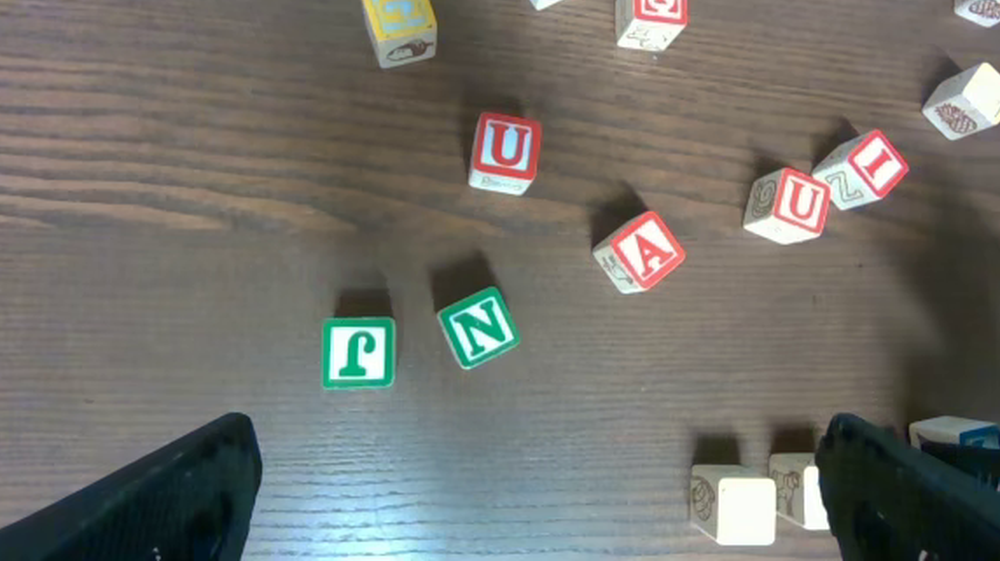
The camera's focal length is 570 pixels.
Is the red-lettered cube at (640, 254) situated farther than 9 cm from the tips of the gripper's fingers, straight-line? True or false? True.
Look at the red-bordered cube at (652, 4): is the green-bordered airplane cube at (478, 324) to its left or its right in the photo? Left.
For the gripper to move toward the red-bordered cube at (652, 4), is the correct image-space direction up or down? Up.
